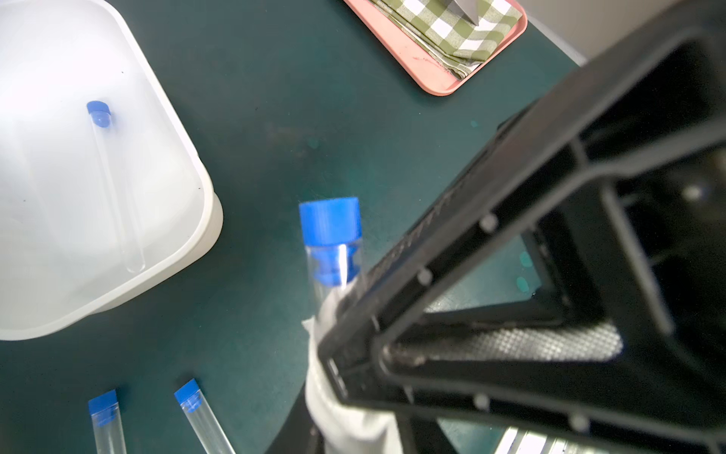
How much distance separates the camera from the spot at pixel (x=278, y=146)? 27.8 centimeters
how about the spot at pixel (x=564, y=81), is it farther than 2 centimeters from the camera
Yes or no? Yes
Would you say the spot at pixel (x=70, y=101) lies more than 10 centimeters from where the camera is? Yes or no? Yes
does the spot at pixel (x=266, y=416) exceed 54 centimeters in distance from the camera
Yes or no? No
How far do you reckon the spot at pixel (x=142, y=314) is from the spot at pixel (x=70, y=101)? 21.0 centimeters
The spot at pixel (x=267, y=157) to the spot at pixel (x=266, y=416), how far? 23.0 centimeters
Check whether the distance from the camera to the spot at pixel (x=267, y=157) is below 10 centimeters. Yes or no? No
